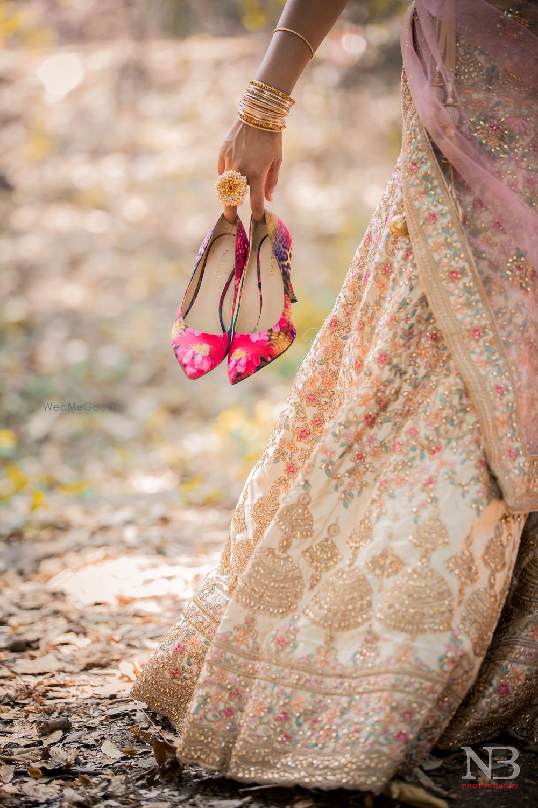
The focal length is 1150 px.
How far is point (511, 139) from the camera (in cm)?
132.2
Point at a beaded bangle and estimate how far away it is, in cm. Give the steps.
Location: (264, 106)
Edge pixels: (241, 97), (286, 115)
Apparent span = sqrt((286 - 241)^2 + (115 - 97)^2) = 48 px
Physical span ≈ 6.0 cm
Depth = focal length * physical span / apparent span = 1150 * 6.0 / 48 = 143.8 cm
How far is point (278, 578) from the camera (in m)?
1.326
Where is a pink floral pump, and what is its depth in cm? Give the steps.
Location: (263, 300)
Edge pixels: (250, 375), (276, 216)
Apparent span = sqrt((276 - 250)^2 + (375 - 216)^2) = 161 px
Physical span ≈ 21.0 cm
Depth = focal length * physical span / apparent span = 1150 * 21.0 / 161 = 150.0 cm
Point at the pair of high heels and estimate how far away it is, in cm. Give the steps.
Location: (236, 300)
Edge pixels: (198, 377), (266, 209)
Apparent span = sqrt((266 - 198)^2 + (377 - 209)^2) = 181 px
Physical span ≈ 23.7 cm
Depth = focal length * physical span / apparent span = 1150 * 23.7 / 181 = 150.6 cm
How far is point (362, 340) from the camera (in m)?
1.393
